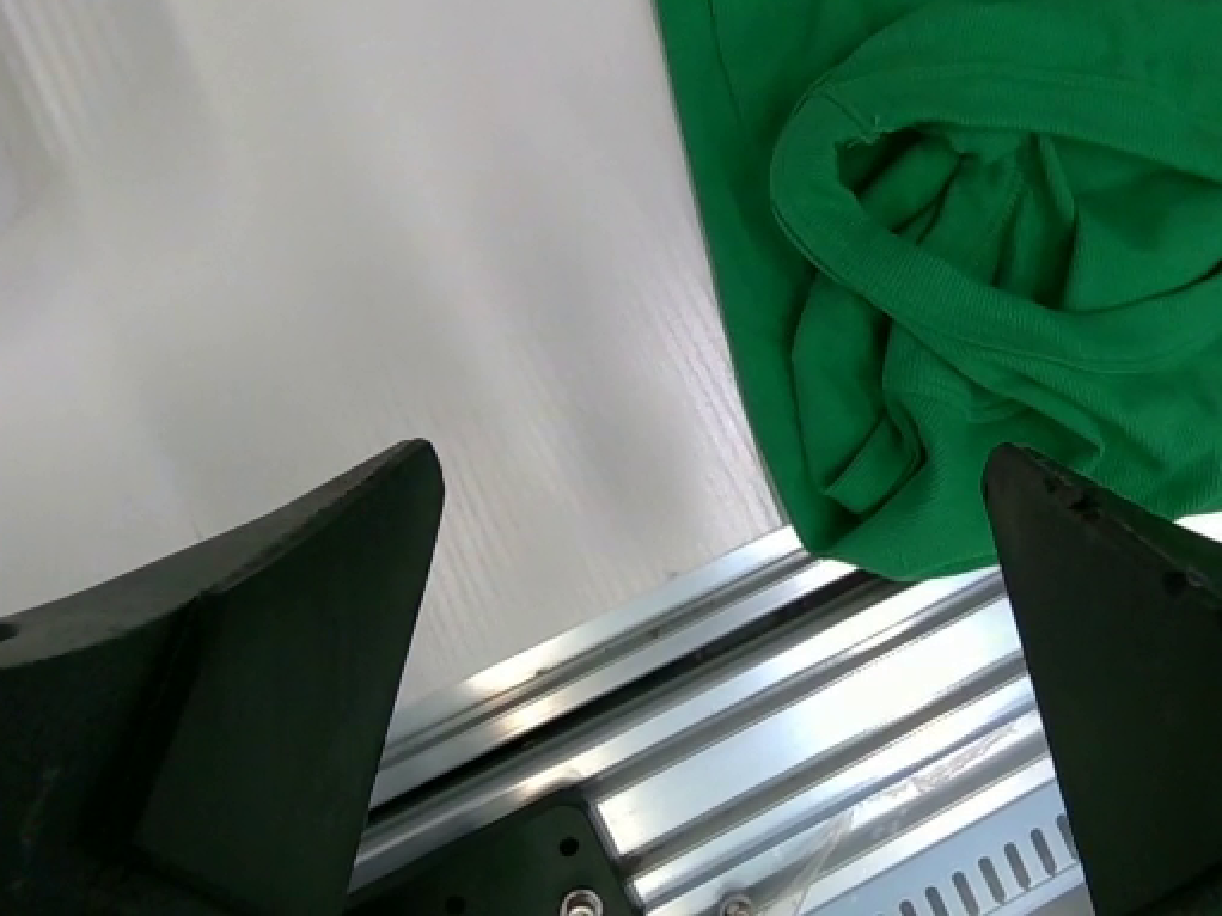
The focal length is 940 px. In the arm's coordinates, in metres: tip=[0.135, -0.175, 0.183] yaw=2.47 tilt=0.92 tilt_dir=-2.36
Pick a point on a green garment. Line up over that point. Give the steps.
Green garment: at (1072, 197)
Spot straight below the gripper: (650, 429)
Error right in the picture ≈ 0.136 m
Error up in the picture ≈ 0.079 m
Picture right, in the arm's axes = (cos(yaw), sin(yaw)) = (cos(2.47), sin(2.47)) = (-0.783, 0.622)
Picture up, in the arm's axes = (-sin(yaw), cos(yaw)) = (-0.622, -0.783)
Move = error right · picture right + error up · picture up = 0.136 · (-0.783, 0.622) + 0.079 · (-0.622, -0.783) = (-0.156, 0.023) m
Target = tip + move = (0.135, -0.175) + (-0.156, 0.023) = (-0.021, -0.152) m
Length of the move = √((-0.156)² + 0.023²) = 0.158 m
Lined up to begin with (within 0.02 m)? 0.158 ≥ 0.02, so no
